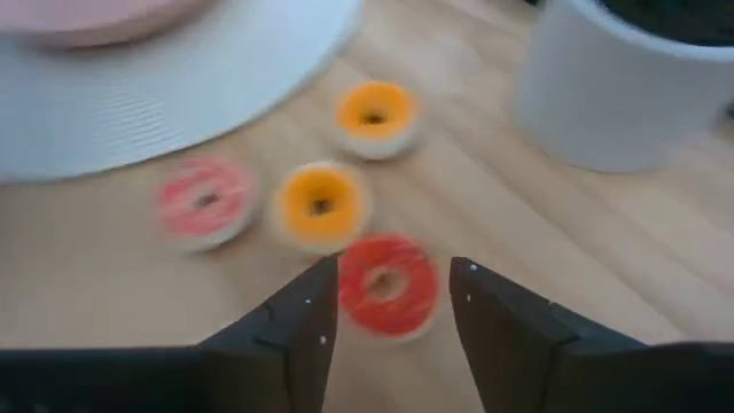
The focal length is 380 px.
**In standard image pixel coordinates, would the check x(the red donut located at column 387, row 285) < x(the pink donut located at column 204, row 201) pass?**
No

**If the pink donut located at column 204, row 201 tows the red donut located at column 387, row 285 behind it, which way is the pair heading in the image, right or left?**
Left

